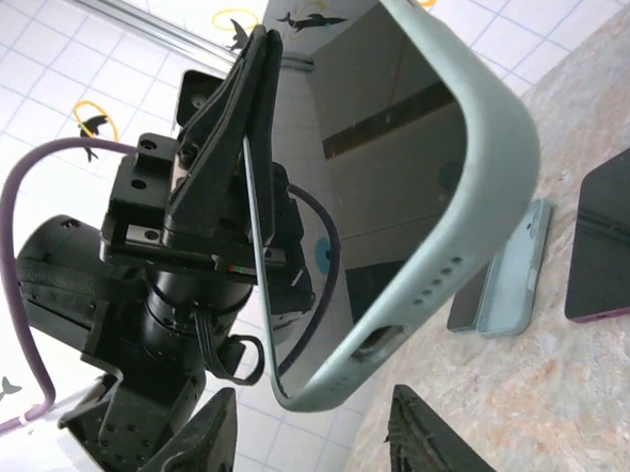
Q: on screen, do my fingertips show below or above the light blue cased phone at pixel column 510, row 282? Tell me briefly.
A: The fingertips appear below the light blue cased phone at pixel column 510, row 282 in the picture.
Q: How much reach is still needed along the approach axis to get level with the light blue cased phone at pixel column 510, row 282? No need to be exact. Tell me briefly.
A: Something like 32 centimetres.
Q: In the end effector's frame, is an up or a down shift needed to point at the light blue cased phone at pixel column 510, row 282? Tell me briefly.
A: Shift down.
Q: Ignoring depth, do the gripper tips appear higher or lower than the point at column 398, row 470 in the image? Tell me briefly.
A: The gripper tips are higher in the image.
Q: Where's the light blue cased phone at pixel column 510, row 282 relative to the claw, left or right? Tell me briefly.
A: My answer: right.
